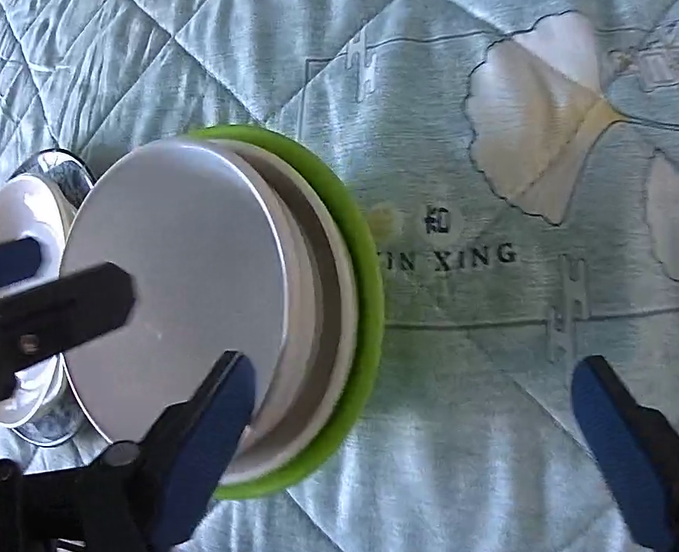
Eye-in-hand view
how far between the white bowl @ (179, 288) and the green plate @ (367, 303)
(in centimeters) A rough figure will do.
6cm

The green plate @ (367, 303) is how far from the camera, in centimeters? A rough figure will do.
13cm

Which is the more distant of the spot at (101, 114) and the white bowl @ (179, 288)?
The spot at (101, 114)

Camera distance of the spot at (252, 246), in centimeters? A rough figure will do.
13cm

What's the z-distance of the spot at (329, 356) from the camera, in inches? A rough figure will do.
5in

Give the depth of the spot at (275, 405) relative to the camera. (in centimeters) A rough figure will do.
12cm

